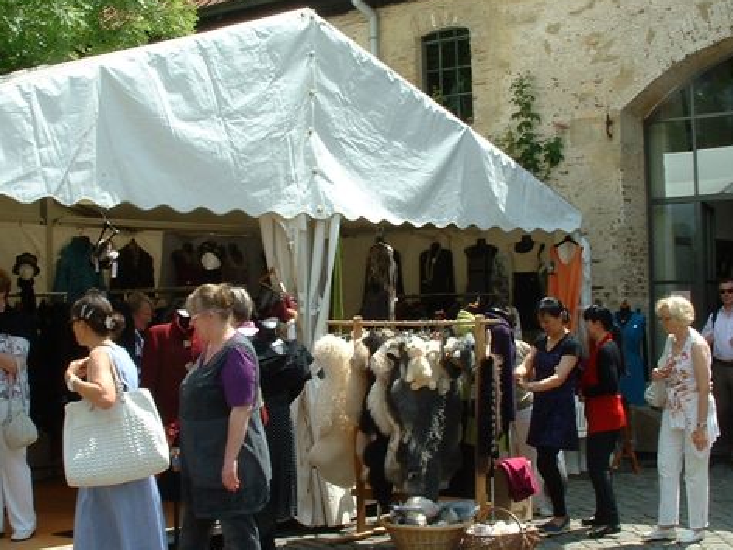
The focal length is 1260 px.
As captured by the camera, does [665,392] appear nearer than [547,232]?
Yes

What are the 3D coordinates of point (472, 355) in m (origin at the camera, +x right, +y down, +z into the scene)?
(0.71, 0.54, 8.48)

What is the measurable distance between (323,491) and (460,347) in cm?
154

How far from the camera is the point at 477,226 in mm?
10610

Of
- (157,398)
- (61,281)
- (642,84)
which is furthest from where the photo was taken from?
(642,84)

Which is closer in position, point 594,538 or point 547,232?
point 594,538

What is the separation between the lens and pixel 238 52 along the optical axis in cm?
891

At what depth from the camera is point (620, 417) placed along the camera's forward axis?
28.6ft

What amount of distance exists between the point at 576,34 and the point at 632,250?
2.43 m

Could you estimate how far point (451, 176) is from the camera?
10375 mm

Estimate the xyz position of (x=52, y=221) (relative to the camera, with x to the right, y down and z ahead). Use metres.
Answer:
(-2.73, -0.47, 10.88)

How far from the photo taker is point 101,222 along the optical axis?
11274 mm

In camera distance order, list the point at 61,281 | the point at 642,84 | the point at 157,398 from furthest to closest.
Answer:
the point at 642,84 > the point at 61,281 > the point at 157,398

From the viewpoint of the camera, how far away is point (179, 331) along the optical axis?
26.9 ft

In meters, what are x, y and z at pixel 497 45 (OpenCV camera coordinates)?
(1.49, -2.61, 14.34)

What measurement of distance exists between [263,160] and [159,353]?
161cm

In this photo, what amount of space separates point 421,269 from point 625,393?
7.92 feet

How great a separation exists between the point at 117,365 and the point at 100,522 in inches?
30.1

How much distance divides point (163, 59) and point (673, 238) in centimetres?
730

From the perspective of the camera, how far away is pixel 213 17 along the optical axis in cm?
1687

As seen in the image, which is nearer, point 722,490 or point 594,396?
point 594,396

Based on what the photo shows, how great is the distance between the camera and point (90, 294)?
639cm

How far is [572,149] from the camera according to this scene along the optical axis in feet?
45.5
